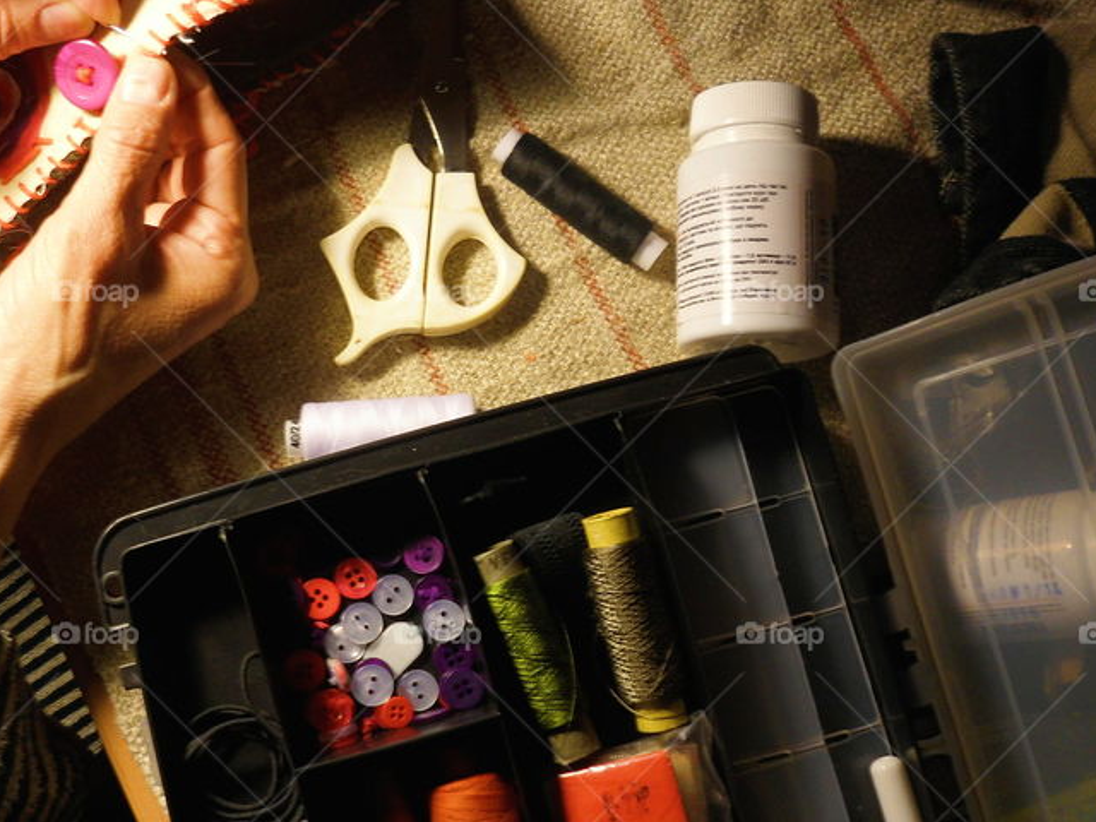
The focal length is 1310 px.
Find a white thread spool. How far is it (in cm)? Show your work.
Position in the image: (367, 422)
Edges: (285, 437), (471, 401)
Span in pixels = √((471 − 285)² + (437 − 401)²) = 189 px
Actual span ≈ 5.8 cm
Depth = focal length × actual span / span in pixels = 1310 × 5.8 / 189 = 40.2 cm
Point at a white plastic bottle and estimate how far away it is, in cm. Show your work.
Position in the image: (756, 225)
Edges: (752, 81), (759, 345)
Span in pixels = √((759 − 752)² + (345 − 81)²) = 264 px
Actual span ≈ 7.5 cm
Depth = focal length × actual span / span in pixels = 1310 × 7.5 / 264 = 37.2 cm
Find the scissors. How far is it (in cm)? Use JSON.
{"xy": [428, 172], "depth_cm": 42.0}
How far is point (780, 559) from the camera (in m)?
0.35
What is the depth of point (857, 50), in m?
0.42
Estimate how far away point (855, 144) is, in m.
0.42
